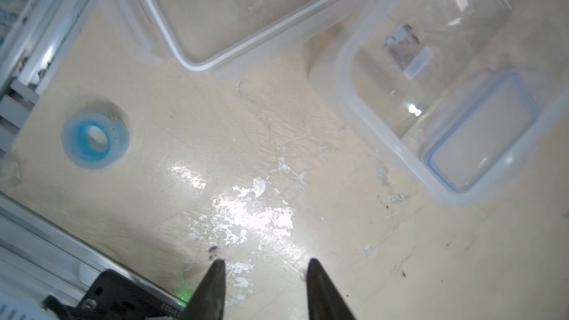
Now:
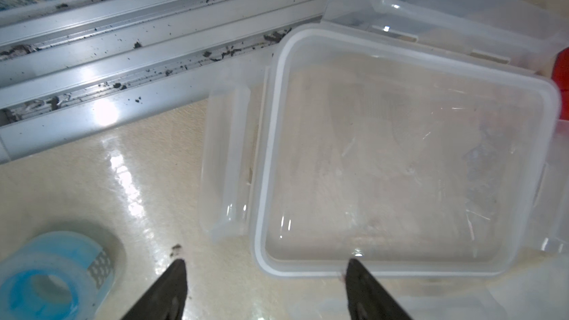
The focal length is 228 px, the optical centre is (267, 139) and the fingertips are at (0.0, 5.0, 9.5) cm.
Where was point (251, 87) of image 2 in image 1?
out of view
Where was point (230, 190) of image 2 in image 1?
[140, 36]
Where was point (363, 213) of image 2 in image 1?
[239, 1]
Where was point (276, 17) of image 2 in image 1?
out of view
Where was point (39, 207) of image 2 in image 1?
[69, 107]
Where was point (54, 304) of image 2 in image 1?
[101, 147]
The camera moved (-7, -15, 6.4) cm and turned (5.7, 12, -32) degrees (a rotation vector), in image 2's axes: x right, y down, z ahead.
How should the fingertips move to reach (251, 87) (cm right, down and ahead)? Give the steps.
Same point in image 1: out of view, so can't triangulate
Depth ≈ 13.5 cm
Right of the camera ≈ -0.9 cm
Down from the camera ≈ -2.9 cm
From the fingertips = (right, down, depth) - fingertips = (-0.9, -2.9, 13.5) - (0.0, 5.0, 9.5) = (-0.9, -7.9, 4.0) cm
If I closed now, would that point be between the fingertips? no
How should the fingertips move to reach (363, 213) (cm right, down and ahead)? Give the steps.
Same point in image 1: (239, 1)
Lens distortion: small
Without the rotation = (239, 1) rotated by (-5.7, -12, 32) degrees = (264, 21)
Disparity in y = 21 - 213 = -192 px
Pixels from centre = 21 - 139 = -118 px
Depth = (focal length * move down - pixels from centre * move ahead) / disparity = (228 * (-15) - (-118) * 6.4) / (-192) = (-3420 - (-755.2)) / (-192) = -2664.8 / (-192) = 13.9 cm
Right of the camera ≈ 5.9 cm
Down from the camera ≈ 4.2 cm
From the fingertips = (right, down, depth) - fingertips = (5.9, 4.2, 13.9) - (0.0, 5.0, 9.5) = (5.9, -0.8, 4.4) cm
If I closed now, would that point be between the fingertips? no
